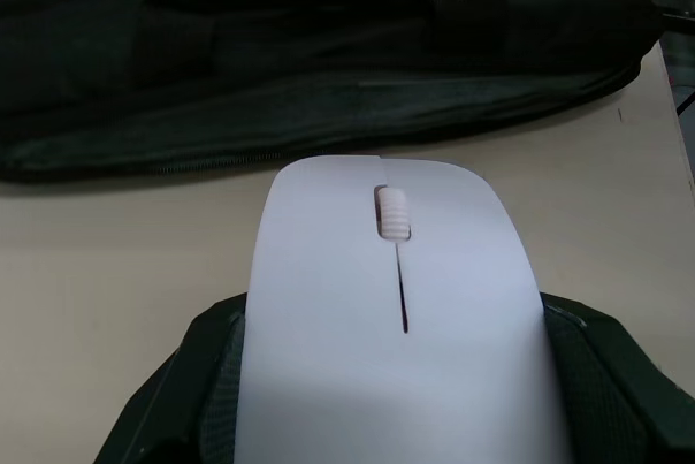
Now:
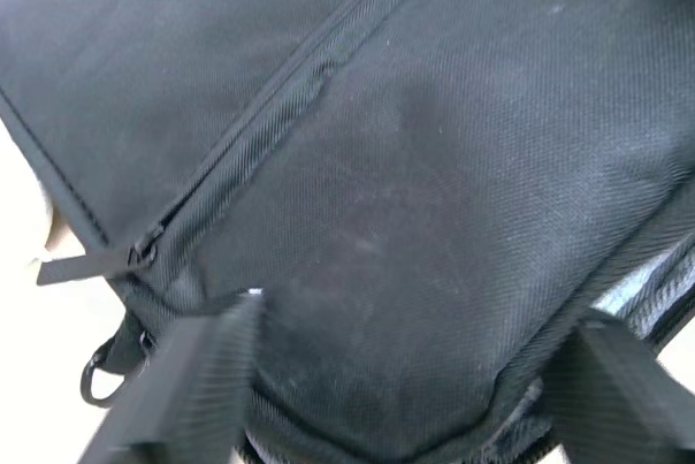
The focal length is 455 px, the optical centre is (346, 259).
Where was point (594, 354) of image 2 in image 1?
on the gripper
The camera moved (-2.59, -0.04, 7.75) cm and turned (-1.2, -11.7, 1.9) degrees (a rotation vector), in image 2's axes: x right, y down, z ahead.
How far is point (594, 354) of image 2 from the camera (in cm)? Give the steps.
Match in image 1: it moves with the camera, so can't triangulate
Depth ≈ 6.6 cm
